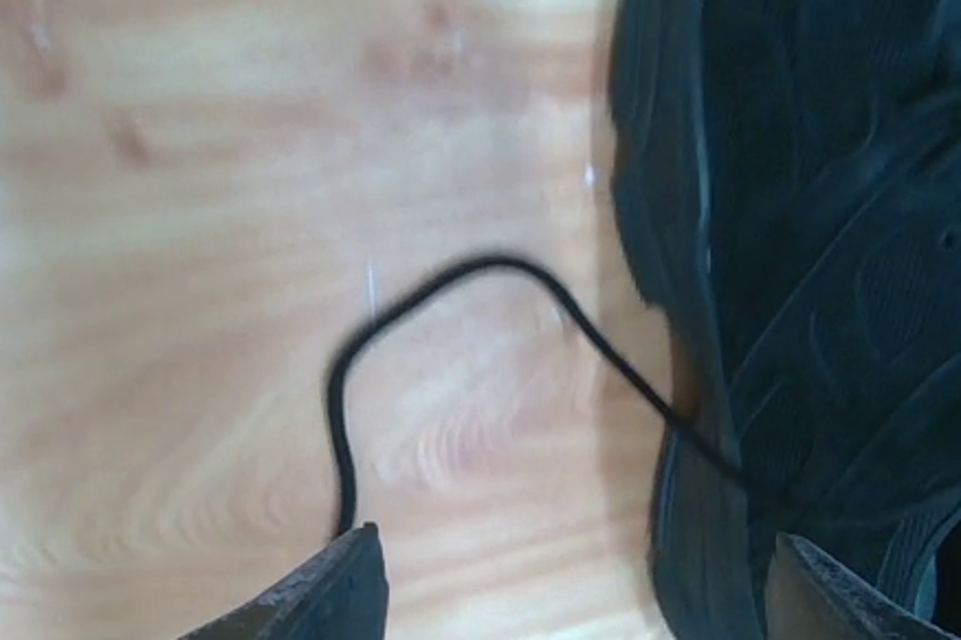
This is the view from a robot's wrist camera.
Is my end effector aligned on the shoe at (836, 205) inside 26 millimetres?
no
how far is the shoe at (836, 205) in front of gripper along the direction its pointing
Approximately 106 millimetres.
